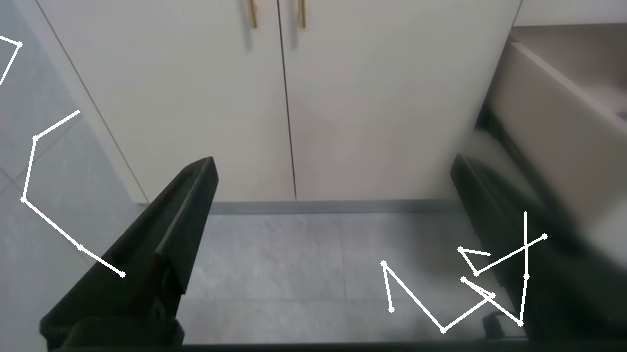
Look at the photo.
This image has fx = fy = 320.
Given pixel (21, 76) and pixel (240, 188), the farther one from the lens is pixel (240, 188).
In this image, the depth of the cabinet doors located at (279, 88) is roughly 26.0 inches.
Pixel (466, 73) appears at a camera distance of 25.2 inches.
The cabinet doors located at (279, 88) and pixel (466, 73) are 15.1 inches apart.
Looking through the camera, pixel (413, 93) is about 26.4 inches away.
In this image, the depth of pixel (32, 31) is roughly 22.3 inches.
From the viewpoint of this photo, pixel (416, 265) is 34.4 inches away.
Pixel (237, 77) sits 25.2 inches from the camera.
